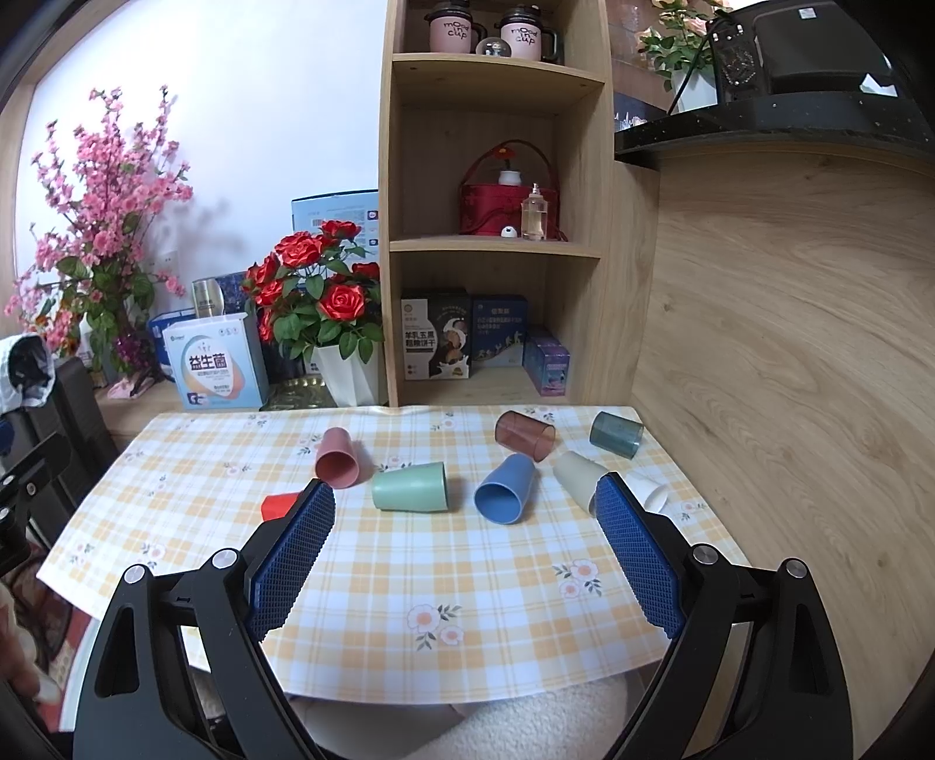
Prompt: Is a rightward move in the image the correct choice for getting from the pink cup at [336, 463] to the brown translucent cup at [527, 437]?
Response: yes

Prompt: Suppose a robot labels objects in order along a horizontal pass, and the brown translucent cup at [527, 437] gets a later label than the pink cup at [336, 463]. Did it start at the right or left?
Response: left

